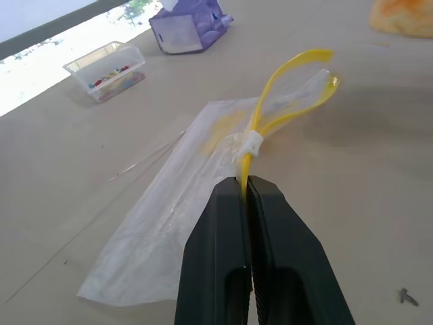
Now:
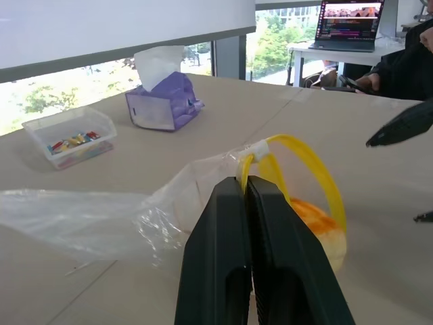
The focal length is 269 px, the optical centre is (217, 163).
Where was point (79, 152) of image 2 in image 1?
[115, 84]
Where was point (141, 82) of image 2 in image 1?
[161, 5]
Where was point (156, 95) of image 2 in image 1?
[177, 13]
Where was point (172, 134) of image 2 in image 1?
[200, 55]
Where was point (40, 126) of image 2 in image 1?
[79, 66]
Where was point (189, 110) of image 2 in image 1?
[216, 25]
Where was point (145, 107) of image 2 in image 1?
[170, 31]
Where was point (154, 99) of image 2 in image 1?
[176, 18]
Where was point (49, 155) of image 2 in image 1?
[88, 90]
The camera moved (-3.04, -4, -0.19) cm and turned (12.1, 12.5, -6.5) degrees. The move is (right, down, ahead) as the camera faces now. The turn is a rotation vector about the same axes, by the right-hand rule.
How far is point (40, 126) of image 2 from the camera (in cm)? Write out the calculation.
Match in image 1: (79, 66)
Lens distortion: small
Without the rotation = (79, 66) rotated by (-12.1, -12.5, 6.5) degrees = (17, 98)
Parallax in y = 98 - 126 = -28 px
Pixels from centre = 98 - 163 = -65 px
Depth = (focal length * move down - pixels from centre * move ahead) / parallax = (269 * (-4) - (-65) * (-0.19)) / (-28) = (-1076 - 12.35) / (-28) = -1088.35 / (-28) = 38.9 cm
